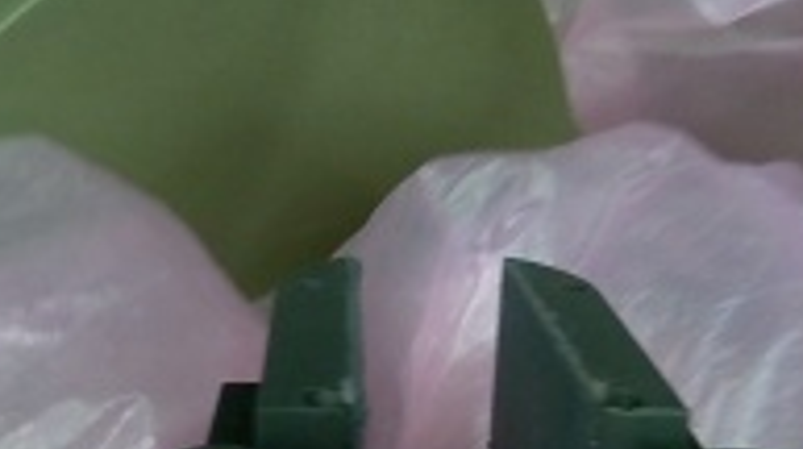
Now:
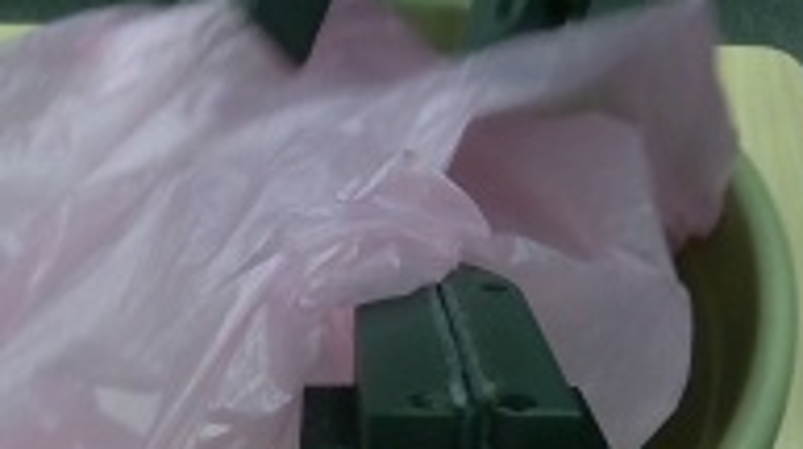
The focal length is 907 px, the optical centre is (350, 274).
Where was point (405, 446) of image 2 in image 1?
on the gripper
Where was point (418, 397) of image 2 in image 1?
on the gripper
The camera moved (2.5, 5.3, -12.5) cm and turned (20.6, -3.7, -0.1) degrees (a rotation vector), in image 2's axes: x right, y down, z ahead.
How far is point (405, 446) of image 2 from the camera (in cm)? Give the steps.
Same point in image 1: it moves with the camera, so can't triangulate
Depth by eye ≈ 8.6 cm
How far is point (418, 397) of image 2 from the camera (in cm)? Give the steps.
Same point in image 1: it moves with the camera, so can't triangulate
Depth by eye ≈ 8.9 cm
